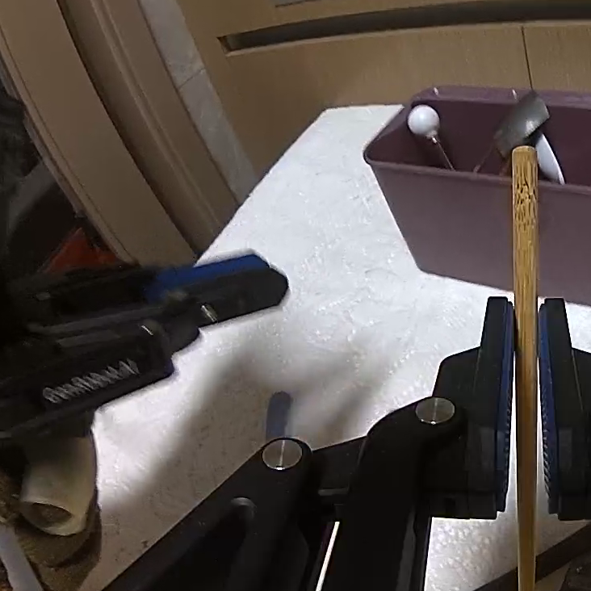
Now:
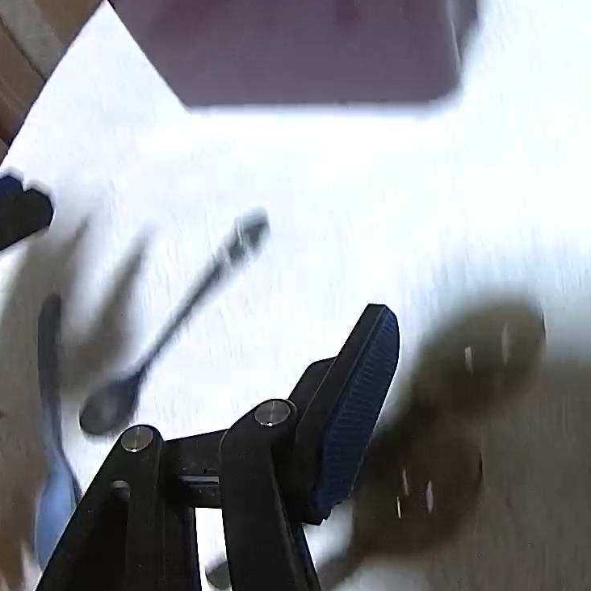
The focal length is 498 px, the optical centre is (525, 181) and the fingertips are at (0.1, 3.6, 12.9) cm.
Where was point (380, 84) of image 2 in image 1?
out of view
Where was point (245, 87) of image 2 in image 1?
[478, 271]
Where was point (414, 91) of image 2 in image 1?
out of view
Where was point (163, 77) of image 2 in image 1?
[407, 246]
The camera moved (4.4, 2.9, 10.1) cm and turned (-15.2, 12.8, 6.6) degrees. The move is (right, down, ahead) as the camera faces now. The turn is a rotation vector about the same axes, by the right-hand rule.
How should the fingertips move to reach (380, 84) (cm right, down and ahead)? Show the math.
Match in image 1: out of view, so can't triangulate
Depth ≈ 20.9 cm
Right of the camera ≈ -6.4 cm
Down from the camera ≈ -4.3 cm
Offset = (right, down, depth) - fingertips = (-6.4, -4.3, 20.9) - (0.1, 3.6, 12.9) = (-6.5, -7.9, 8.0) cm
Is that point where the fingertips would close? no
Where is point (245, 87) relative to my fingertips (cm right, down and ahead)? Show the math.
Match in image 1: (478, 271)
Lens distortion: too large to triangulate
Depth ≈ 21.7 cm
Right of the camera ≈ -14.0 cm
Down from the camera ≈ -4.7 cm
Offset = (right, down, depth) - fingertips = (-14.0, -4.7, 21.7) - (0.1, 3.6, 12.9) = (-14.1, -8.3, 8.8) cm
Is that point where the fingertips would close? no
